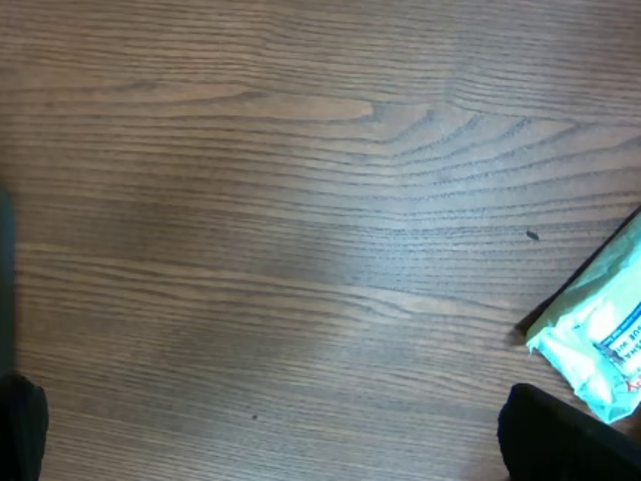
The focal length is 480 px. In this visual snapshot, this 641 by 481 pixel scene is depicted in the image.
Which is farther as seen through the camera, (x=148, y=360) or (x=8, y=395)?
(x=148, y=360)

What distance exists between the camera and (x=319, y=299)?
32.4 centimetres

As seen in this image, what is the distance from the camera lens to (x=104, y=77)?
31.5 centimetres

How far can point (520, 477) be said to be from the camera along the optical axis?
9.3 centimetres

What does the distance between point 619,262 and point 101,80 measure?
0.35 metres

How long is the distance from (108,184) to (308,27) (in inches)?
6.77

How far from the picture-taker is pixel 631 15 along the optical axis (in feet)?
1.07

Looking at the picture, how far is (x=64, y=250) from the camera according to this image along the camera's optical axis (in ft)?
1.04

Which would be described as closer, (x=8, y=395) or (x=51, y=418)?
(x=8, y=395)

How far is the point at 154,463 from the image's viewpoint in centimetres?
32.4

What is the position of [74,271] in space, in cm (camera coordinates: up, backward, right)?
(-2.2, -31.8, -17.1)

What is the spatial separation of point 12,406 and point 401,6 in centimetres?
32.0

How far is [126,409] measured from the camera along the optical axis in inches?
12.69

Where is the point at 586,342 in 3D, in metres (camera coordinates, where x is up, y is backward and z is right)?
(-0.061, -0.306, 0.158)

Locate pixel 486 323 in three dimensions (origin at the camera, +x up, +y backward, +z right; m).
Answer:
(-0.054, -0.329, 0.107)

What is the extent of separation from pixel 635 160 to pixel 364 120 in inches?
6.88

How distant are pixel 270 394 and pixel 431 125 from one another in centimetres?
20.9

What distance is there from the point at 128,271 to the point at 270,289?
9.9 cm

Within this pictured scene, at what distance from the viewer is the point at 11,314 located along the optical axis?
31.7 cm

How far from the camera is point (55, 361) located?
320mm

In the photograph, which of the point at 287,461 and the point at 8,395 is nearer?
the point at 8,395
